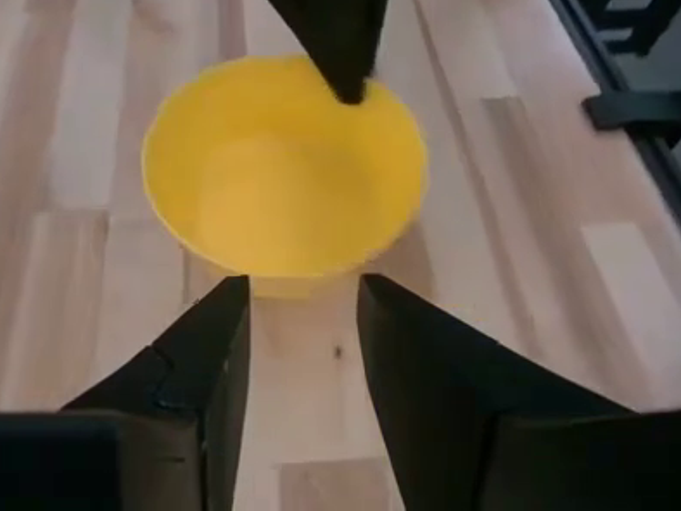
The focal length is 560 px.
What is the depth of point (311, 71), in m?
0.265
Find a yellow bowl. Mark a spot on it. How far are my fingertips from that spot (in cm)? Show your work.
Where the fingertips would meet: at (310, 304), depth ≈ 11.0 cm
Yellow bowl: at (286, 180), depth ≈ 27.8 cm
Ahead = object depth - fingertip depth = 27.8 - 11.0 = 16.8 cm
Right of the fingertips ≈ 0.4 cm
Down from the fingertips ≈ -3.2 cm
Total distance = √(ahead² + right² + down²) = √(16.8² + 0.4² + (-3.2)²) = 17.1 cm
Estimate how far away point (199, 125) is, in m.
0.272
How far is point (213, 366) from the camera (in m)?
0.068
